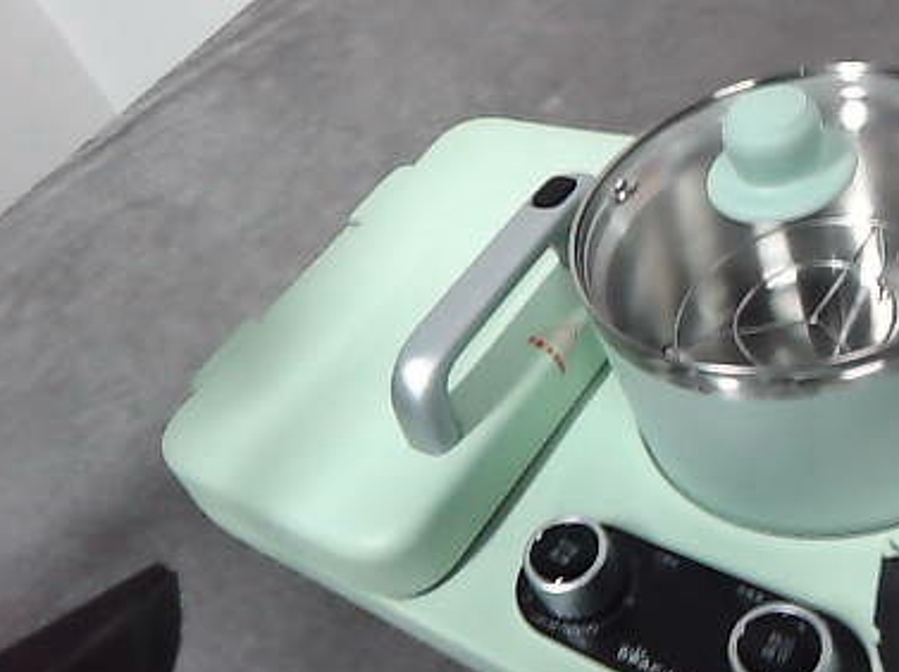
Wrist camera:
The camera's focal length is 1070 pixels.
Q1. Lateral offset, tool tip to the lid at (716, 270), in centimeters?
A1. 7cm to the right.

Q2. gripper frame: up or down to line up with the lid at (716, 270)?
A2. Down.

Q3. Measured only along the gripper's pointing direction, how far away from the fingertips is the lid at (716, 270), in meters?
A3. 0.28m.

